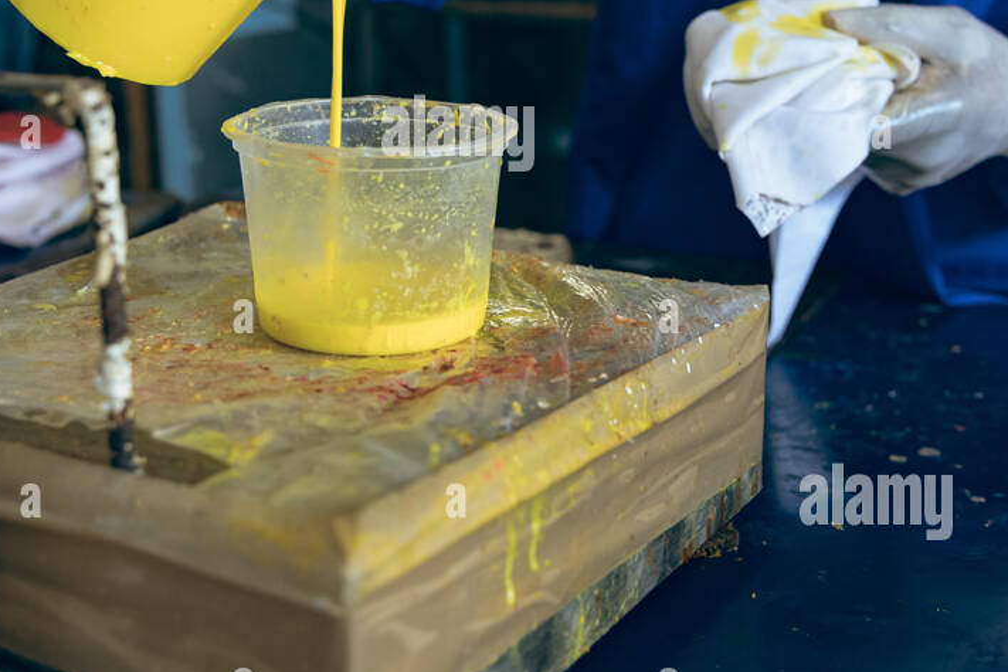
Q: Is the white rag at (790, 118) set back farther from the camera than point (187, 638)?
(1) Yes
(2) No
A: (1)
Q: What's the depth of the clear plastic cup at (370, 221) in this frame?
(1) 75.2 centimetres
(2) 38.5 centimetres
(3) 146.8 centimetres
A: (1)
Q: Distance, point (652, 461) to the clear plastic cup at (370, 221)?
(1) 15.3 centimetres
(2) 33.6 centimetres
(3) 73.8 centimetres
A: (1)
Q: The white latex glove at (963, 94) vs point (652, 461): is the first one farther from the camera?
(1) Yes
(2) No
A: (1)
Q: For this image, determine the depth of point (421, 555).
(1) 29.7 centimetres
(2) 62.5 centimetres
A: (2)
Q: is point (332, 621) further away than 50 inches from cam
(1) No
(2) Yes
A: (1)
